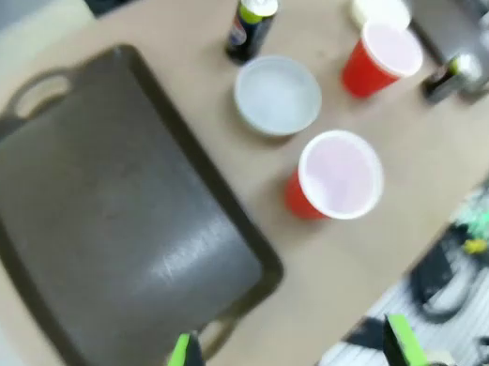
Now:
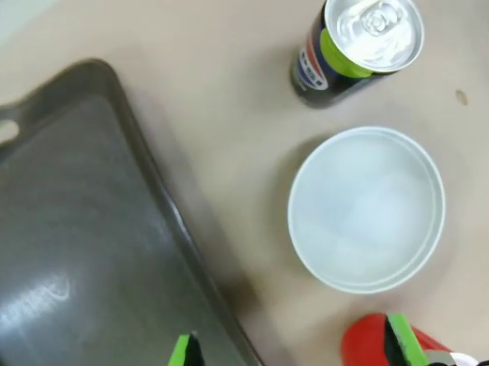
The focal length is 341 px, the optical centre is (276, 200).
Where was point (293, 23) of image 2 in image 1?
[223, 29]
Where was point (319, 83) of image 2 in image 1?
[242, 38]
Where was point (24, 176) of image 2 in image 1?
[72, 112]
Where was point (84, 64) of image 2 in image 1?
[117, 45]
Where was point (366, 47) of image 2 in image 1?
[258, 7]
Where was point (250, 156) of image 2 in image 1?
[211, 88]
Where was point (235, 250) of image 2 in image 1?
[210, 136]
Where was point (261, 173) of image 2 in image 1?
[218, 96]
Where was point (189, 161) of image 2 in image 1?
[178, 93]
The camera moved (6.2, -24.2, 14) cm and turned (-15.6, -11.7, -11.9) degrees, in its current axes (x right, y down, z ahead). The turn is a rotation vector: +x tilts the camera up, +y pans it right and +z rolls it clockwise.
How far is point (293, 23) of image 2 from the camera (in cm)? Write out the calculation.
Match in image 1: (223, 29)
Lens distortion: too large to triangulate
Depth by eye ≈ 24.5 cm
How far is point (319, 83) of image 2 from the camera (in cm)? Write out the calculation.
Match in image 1: (242, 38)
Lens distortion: too large to triangulate
Depth by eye ≈ 19.2 cm
